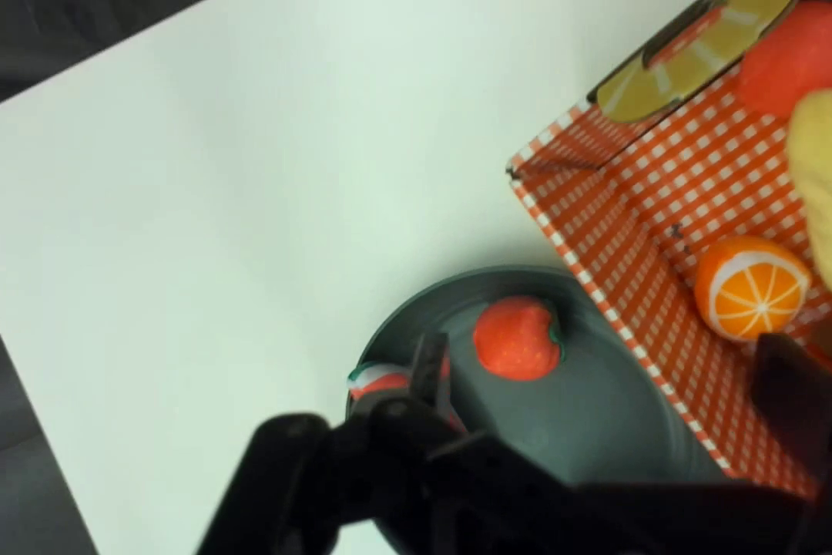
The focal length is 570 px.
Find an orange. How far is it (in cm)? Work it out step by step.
Position in the image: (752, 276)
Endpoints: (731, 339), (766, 240)
Span in pixels = sqrt((766 - 731)^2 + (339 - 240)^2) = 105 px
Physical span: about 5.4 cm
Depth = focal length * physical span / span in pixels = 570 * 5.4 / 105 = 29.3 cm
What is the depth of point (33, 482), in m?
1.08
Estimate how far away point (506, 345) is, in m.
0.33
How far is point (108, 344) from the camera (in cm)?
48.0
